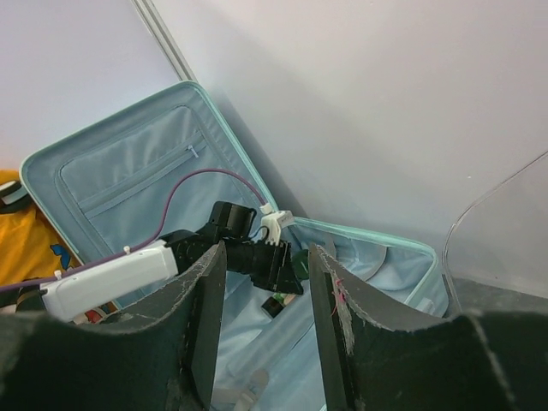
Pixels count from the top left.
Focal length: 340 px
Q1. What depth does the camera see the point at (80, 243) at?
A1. The z-distance from the camera to the point at (80, 243) is 24.8 in.

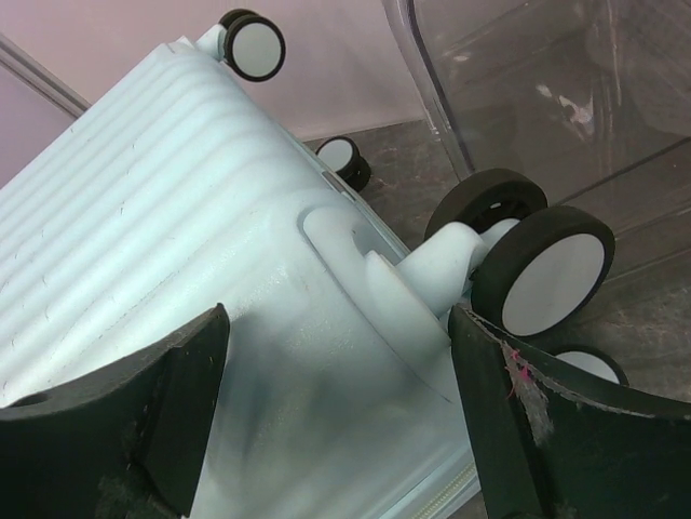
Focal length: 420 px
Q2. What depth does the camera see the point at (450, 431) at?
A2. The z-distance from the camera to the point at (450, 431) is 6.0 in.

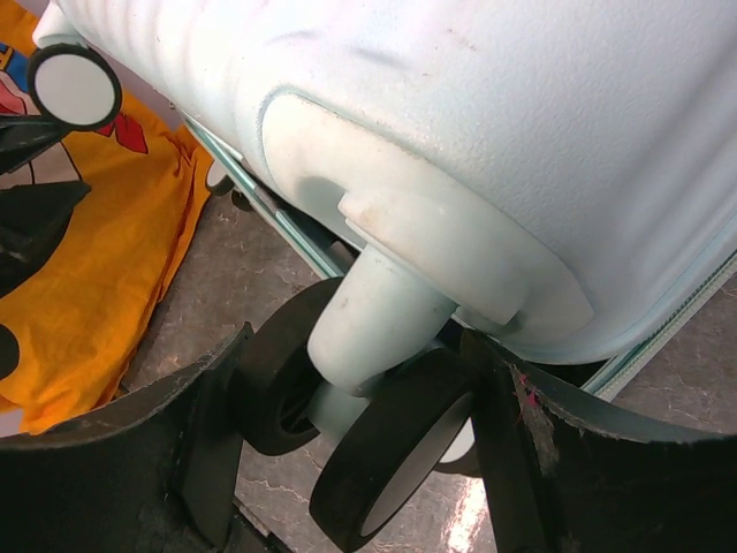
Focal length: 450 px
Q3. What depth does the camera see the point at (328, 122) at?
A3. The z-distance from the camera to the point at (328, 122) is 4.1 in.

